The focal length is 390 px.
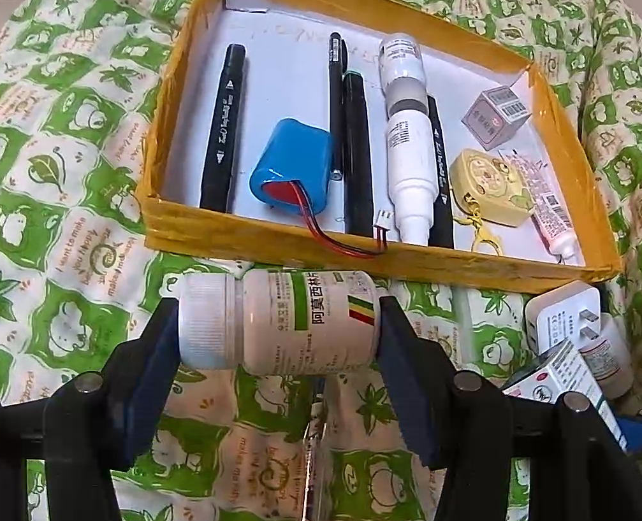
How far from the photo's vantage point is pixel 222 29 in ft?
0.815

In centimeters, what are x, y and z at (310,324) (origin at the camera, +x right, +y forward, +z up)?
(-0.3, 10.6, -1.7)

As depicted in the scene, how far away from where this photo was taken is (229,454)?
5.83 inches

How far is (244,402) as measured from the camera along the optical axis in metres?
0.159

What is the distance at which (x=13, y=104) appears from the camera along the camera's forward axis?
0.169m

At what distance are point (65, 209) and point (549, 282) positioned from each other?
10.86 inches

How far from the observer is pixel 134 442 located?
0.067 meters

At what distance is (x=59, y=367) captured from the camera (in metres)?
0.133

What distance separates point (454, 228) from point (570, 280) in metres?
0.089

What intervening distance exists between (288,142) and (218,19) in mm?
151

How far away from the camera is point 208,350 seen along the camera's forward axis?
0.102m

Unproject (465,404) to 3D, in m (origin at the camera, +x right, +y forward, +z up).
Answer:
(0.031, 0.075, -0.031)

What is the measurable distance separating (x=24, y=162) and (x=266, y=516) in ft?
0.676

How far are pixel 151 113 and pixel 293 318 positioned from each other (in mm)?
164

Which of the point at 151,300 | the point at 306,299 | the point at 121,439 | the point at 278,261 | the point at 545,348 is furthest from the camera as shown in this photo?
the point at 545,348

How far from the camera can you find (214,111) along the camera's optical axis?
0.665 ft

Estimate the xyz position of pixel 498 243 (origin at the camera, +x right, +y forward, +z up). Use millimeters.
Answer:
(118, 244, 8)

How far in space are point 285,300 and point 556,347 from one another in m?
0.149

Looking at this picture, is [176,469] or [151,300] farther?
[151,300]

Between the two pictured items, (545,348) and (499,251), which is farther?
(499,251)

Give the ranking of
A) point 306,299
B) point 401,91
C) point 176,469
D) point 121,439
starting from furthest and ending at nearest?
point 401,91 → point 176,469 → point 306,299 → point 121,439

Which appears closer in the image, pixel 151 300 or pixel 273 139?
pixel 151 300

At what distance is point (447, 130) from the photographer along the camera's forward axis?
0.916ft
